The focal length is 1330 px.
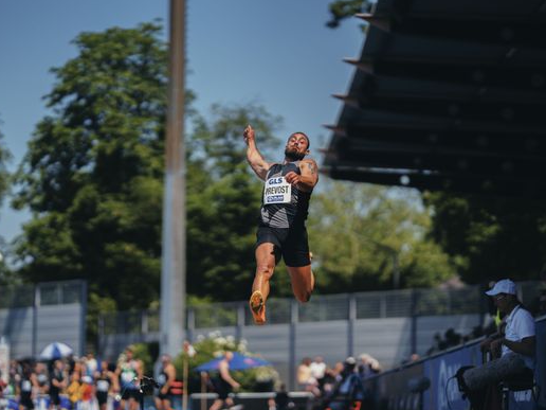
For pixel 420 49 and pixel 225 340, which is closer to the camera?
pixel 420 49

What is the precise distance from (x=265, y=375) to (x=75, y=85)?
98.9 feet

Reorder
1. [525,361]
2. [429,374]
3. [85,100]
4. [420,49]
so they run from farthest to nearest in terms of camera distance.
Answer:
[85,100] > [420,49] > [429,374] > [525,361]

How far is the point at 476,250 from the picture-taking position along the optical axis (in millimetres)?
47872

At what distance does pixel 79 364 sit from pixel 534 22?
15884 millimetres

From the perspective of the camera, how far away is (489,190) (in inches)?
1264

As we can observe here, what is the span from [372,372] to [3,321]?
11.3 m

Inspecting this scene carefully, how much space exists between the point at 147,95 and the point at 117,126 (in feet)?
9.01

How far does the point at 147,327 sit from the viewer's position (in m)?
49.7

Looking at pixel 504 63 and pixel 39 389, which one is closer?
pixel 504 63

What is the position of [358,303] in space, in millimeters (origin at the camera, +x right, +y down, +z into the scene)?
(2717, 3138, 42400)

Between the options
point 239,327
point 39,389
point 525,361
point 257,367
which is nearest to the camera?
point 525,361

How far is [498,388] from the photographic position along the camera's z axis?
41.0 feet

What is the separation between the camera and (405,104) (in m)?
27.0

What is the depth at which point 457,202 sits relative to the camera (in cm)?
4881

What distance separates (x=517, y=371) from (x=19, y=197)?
5729cm

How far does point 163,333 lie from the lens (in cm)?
3827

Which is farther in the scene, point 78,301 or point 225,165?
point 225,165

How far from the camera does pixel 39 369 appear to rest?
104 ft

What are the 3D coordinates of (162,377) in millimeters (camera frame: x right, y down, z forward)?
(-2611, 4072, 31383)

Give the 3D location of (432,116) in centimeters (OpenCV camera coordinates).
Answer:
(326, -182, 2721)

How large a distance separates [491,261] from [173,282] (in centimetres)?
1376

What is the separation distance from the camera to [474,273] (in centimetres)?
4915
